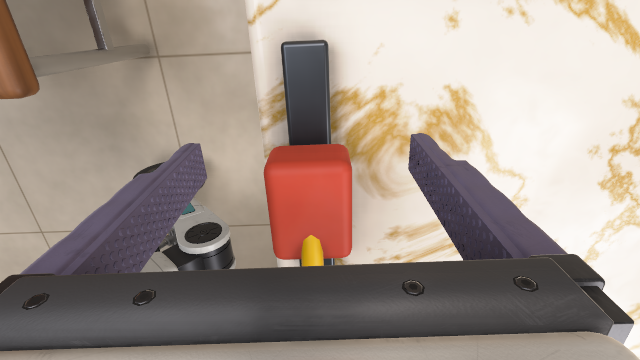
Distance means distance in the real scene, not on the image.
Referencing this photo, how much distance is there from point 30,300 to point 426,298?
0.09 m

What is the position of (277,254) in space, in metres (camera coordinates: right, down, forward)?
(-0.031, 0.055, 0.244)

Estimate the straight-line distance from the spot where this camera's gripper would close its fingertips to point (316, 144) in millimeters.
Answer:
63

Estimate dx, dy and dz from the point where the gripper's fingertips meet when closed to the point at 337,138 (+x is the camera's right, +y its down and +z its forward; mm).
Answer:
(24, -21, 79)

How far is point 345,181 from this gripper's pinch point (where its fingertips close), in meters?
0.03

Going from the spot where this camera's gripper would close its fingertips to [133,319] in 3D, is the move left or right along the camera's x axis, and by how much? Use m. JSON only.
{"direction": "left", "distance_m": 0.029}

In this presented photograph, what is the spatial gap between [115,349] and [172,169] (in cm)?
11.8

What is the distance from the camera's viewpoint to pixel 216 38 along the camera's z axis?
95.3 cm

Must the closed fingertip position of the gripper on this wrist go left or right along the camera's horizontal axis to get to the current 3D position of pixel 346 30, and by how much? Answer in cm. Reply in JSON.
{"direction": "right", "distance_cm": 2.9}

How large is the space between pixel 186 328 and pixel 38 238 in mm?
1601

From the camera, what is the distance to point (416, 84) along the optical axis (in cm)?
26.7

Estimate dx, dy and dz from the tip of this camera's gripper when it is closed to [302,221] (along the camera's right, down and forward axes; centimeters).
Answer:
(-0.4, 4.4, 2.3)

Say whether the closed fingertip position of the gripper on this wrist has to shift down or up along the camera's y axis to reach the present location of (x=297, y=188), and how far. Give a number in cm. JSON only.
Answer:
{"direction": "down", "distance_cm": 2.0}

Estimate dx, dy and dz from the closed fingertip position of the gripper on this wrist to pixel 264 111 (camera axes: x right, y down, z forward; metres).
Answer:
(-0.038, -0.043, 0.071)

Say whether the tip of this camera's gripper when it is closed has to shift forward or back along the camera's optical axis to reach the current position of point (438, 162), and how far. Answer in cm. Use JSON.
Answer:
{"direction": "back", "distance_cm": 4.8}

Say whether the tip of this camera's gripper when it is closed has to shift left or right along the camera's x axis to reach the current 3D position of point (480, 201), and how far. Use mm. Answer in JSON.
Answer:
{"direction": "right", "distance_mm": 68}

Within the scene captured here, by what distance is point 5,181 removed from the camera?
45.47 inches

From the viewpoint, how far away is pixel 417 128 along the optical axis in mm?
283

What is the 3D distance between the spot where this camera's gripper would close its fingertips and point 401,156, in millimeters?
119

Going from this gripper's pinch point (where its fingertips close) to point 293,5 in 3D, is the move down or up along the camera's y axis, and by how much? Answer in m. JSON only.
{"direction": "up", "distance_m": 0.113}
